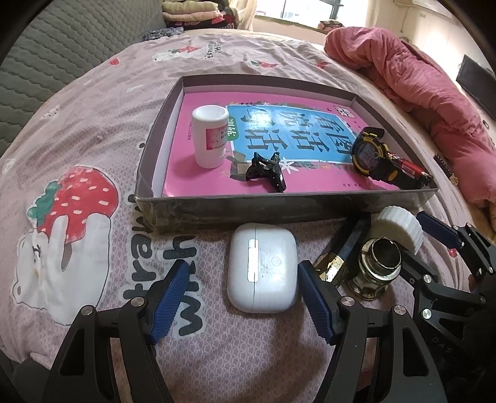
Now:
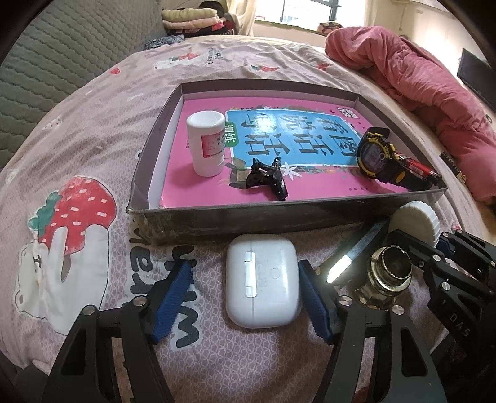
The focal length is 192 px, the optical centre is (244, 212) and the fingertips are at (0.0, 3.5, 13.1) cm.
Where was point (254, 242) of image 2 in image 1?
[257, 230]
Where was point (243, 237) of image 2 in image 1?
[246, 226]
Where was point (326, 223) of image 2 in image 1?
[321, 216]
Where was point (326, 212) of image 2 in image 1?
[321, 206]
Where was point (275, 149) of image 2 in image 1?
[273, 144]
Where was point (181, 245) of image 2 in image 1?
[182, 235]
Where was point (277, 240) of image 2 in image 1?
[277, 230]
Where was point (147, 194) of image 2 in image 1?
[151, 183]
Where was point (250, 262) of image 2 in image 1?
[253, 248]
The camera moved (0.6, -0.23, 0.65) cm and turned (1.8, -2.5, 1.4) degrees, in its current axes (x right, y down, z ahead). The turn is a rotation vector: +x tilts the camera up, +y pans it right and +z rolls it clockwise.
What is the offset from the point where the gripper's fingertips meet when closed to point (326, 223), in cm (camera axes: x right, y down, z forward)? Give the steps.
In image 1: (321, 216)
Lens distortion: small
With the camera's turn undone = (321, 216) rotated by (-1.8, 2.5, -1.4) degrees = (331, 220)
Parallax in x = 331 - 326 = 5 px, too small to triangulate
Depth by eye ≈ 12.7 cm
Right of the camera ≈ 5.8 cm
Down from the camera ≈ 0.8 cm
Offset = (right, down, depth) - fingertips = (5.8, 0.8, 12.7) - (0.0, 3.5, 13.1) = (5.8, -2.7, -0.4) cm
Between the fingers? no
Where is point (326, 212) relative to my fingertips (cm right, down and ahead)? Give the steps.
In image 1: (321, 206)
Lens distortion: small
With the camera's turn undone = (321, 206) rotated by (-1.8, 2.5, -1.4) degrees = (331, 210)
Parallax in x = 331 - 326 = 5 px, too small to triangulate
Depth by eye ≈ 11.4 cm
Right of the camera ≈ 5.2 cm
Down from the camera ≈ 0.0 cm
Offset = (right, down, depth) - fingertips = (5.2, 0.0, 11.4) - (0.0, 3.5, 13.1) = (5.2, -3.5, -1.7) cm
Between the fingers? no
